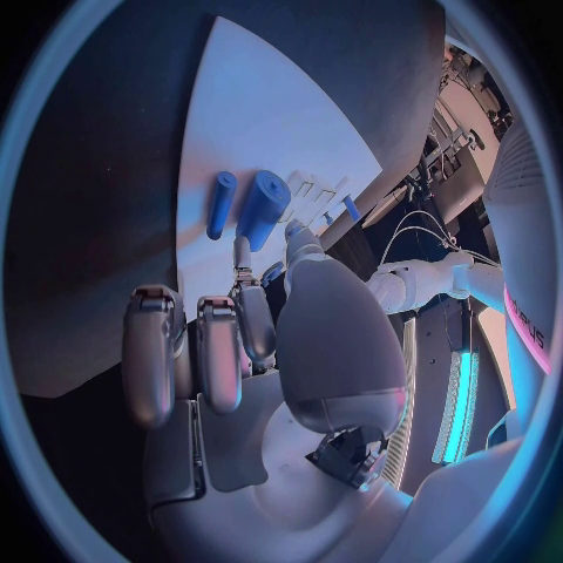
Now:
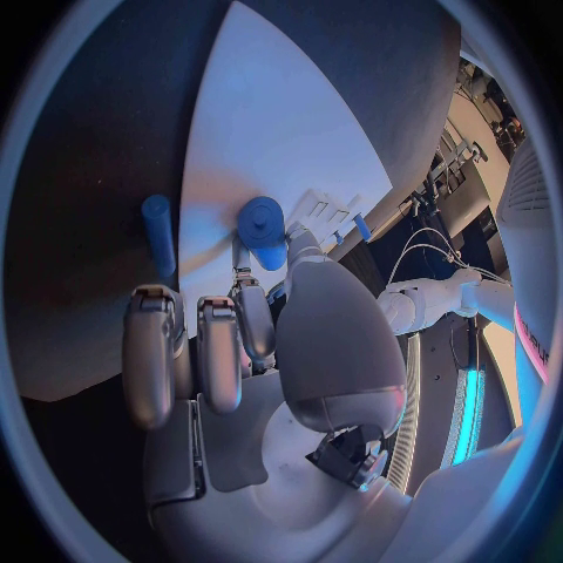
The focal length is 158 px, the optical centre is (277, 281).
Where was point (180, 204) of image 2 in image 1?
[177, 191]
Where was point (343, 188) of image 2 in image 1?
[329, 171]
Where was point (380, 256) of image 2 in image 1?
[374, 239]
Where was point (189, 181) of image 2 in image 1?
[185, 170]
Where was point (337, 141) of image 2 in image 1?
[320, 127]
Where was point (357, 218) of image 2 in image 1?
[346, 200]
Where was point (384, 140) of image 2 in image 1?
[369, 124]
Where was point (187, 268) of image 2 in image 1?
[184, 250]
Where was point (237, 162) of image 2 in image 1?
[227, 151]
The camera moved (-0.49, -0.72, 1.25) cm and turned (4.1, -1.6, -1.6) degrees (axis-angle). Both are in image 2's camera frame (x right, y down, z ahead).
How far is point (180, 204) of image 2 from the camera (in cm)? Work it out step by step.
Match in image 1: (177, 191)
Lens distortion: too large to triangulate
Depth ≈ 8.0 cm
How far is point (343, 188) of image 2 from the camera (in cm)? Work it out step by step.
Match in image 1: (329, 171)
Lens distortion: too large to triangulate
Depth ≈ 17.1 cm
